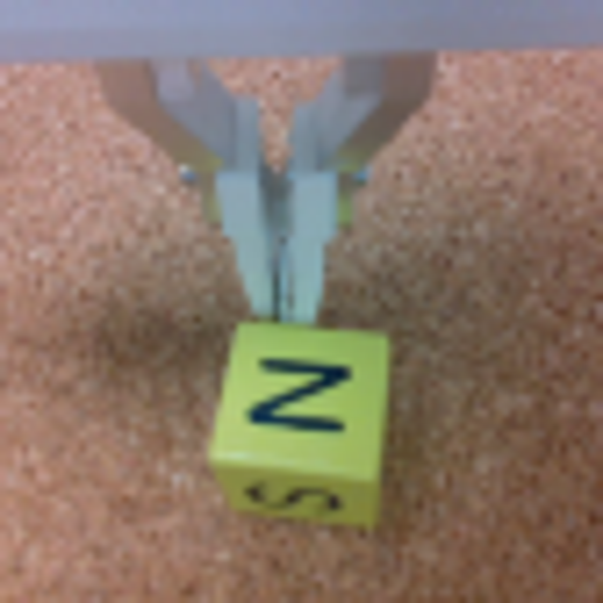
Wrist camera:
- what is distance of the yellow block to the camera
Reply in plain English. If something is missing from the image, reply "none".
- The yellow block is at a depth of 5.9 inches.
